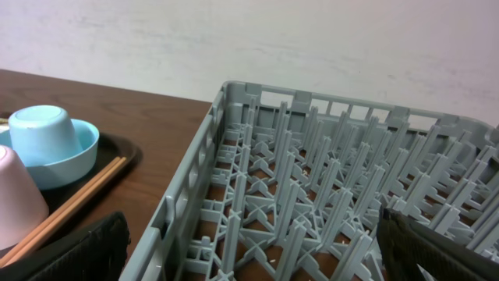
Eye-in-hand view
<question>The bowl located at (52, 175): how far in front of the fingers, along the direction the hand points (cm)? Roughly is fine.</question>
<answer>18 cm.</answer>
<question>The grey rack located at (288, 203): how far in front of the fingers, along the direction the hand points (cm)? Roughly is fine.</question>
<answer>15 cm.</answer>
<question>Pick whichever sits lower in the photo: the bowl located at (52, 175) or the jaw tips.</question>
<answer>In the photo, the jaw tips appear lower than the bowl located at (52, 175).</answer>
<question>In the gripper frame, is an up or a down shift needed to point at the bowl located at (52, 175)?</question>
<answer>Shift down.</answer>
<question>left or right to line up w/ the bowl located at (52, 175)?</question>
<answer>Left, that's it.</answer>
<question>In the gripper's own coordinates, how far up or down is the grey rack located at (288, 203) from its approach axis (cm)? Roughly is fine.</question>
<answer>Go 10 cm down.</answer>
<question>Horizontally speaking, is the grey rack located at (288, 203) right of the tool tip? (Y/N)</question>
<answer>Y</answer>
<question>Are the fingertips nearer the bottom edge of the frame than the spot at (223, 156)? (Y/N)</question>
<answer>Y.</answer>
